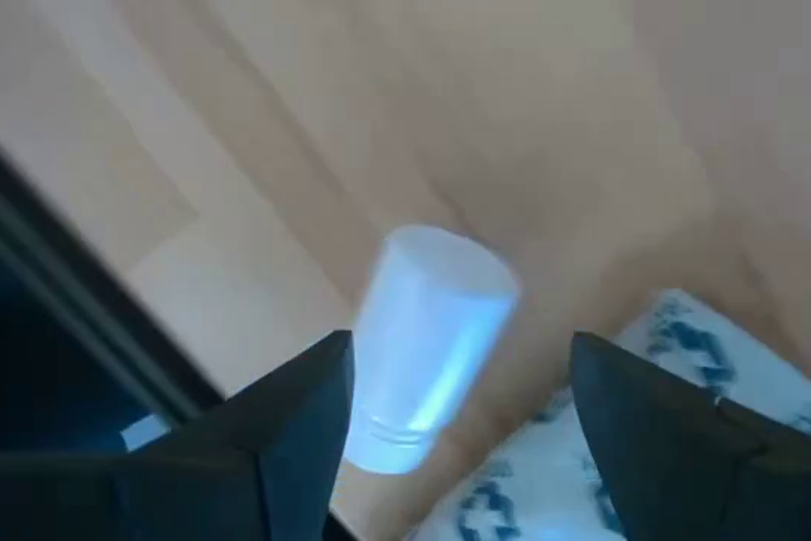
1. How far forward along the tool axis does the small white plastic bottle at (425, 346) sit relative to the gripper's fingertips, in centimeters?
1.8 cm
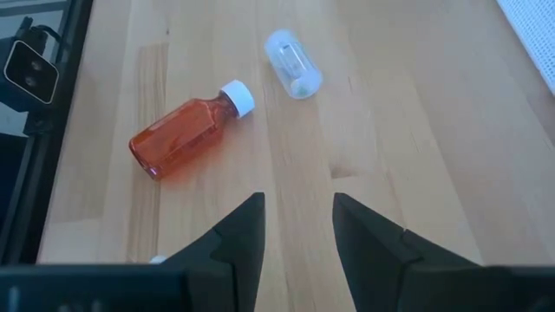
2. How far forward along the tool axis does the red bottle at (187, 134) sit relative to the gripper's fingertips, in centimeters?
11.5 cm
